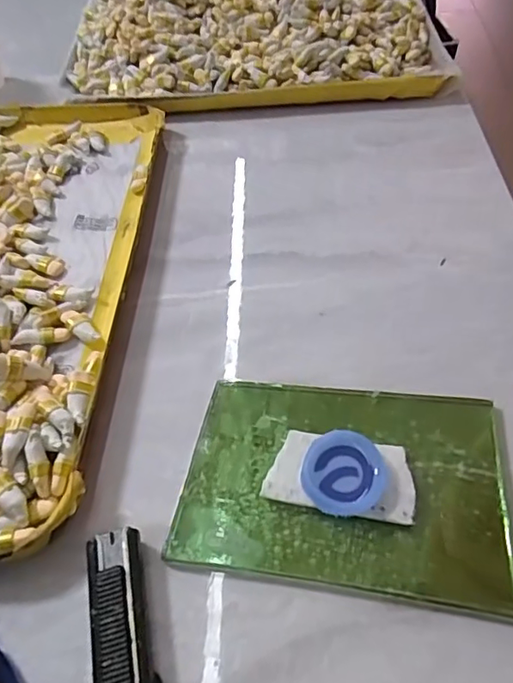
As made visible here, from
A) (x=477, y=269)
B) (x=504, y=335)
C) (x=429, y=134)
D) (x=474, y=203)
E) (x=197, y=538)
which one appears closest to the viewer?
(x=197, y=538)

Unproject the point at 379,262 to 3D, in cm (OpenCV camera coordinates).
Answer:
(5.6, -3.6, 24.5)

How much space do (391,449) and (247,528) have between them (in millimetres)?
54

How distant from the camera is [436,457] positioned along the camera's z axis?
7.34 inches

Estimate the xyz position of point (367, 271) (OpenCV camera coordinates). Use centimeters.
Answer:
(5.0, -3.2, 24.3)

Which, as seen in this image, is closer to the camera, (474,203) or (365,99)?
(474,203)

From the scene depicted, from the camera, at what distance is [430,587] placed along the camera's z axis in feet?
0.541

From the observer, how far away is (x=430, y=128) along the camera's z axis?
0.986 feet

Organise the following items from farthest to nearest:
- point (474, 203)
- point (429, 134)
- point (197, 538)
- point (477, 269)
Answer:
point (429, 134), point (474, 203), point (477, 269), point (197, 538)

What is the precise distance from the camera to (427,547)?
6.73 inches

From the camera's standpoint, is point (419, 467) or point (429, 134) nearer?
point (419, 467)

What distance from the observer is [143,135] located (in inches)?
12.22

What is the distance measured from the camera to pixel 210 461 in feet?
0.632

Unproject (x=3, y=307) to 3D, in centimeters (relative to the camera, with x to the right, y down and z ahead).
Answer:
(-10.1, -1.4, 22.6)

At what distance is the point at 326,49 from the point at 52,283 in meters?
0.213

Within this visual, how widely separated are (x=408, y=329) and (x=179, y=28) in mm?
252

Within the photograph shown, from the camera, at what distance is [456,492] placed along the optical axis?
0.179 metres

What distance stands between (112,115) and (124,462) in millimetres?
210

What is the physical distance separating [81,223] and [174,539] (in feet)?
0.523

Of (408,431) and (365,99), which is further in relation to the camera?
(365,99)

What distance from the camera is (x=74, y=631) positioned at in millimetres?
170

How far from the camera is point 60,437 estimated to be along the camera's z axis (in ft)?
0.620

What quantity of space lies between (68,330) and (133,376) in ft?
0.109
